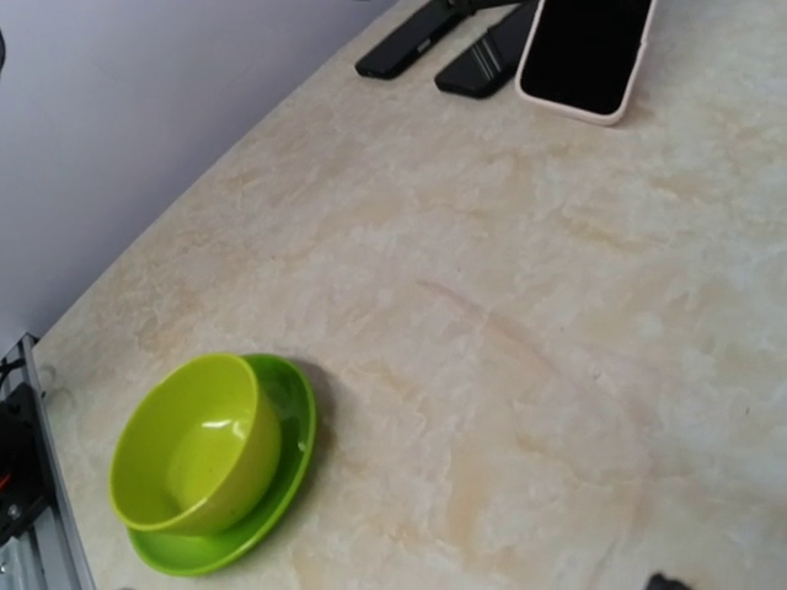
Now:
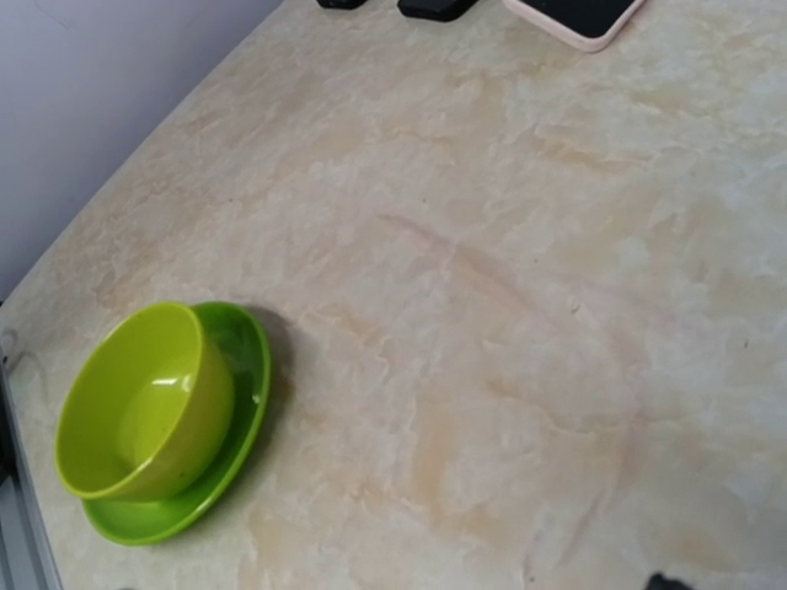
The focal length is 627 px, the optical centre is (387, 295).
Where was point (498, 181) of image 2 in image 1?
[528, 255]
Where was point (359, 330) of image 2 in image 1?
[398, 386]
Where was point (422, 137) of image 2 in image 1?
[457, 209]
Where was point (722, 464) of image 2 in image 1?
[724, 515]
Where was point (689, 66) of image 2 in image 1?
[703, 156]
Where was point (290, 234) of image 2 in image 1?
[332, 293]
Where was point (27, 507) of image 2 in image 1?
[67, 536]
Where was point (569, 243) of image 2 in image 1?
[592, 316]
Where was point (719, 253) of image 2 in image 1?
[726, 329]
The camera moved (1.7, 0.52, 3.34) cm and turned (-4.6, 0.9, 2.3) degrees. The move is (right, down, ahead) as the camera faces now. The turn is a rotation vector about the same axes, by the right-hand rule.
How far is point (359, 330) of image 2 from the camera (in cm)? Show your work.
Same point in image 1: (398, 386)
Lens distortion: small
Without the rotation = (398, 386) rotated by (4.6, -0.9, -2.3) degrees = (391, 335)
Disparity in x = 391 − 359 = 32 px
Pixels from centre = 391 − 387 = 4 px
Depth = (focal length × move right − pixels from centre × move ahead) / disparity = (627 × 1.7 − 4 × 3.34) / 32 = (1065.9 − 13.36) / 32 = 1052.54 / 32 = 32.9 cm
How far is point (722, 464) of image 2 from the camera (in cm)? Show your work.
Same point in image 1: (724, 515)
Lens distortion: too large to triangulate
Depth ≈ 19.9 cm
